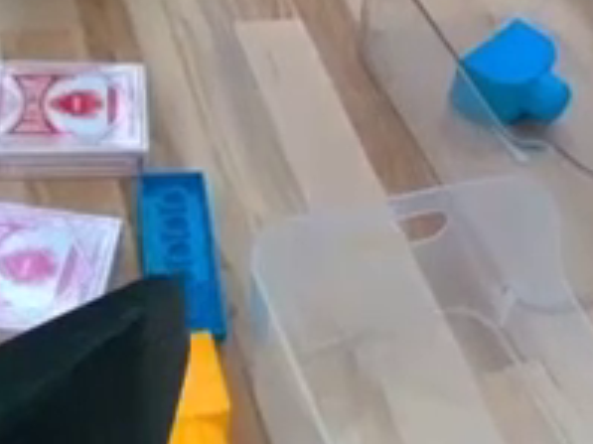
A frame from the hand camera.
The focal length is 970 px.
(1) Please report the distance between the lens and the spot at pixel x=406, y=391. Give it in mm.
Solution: Depth: 441 mm.
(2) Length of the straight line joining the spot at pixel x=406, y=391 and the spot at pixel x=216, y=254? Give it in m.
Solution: Estimated: 0.107 m.
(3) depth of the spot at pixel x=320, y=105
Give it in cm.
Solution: The depth is 56.2 cm.
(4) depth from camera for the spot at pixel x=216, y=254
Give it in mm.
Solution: I'd estimate 459 mm.
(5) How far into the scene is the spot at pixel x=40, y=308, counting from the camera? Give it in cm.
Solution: The depth is 42.6 cm.
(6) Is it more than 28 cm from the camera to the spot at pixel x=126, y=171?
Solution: yes
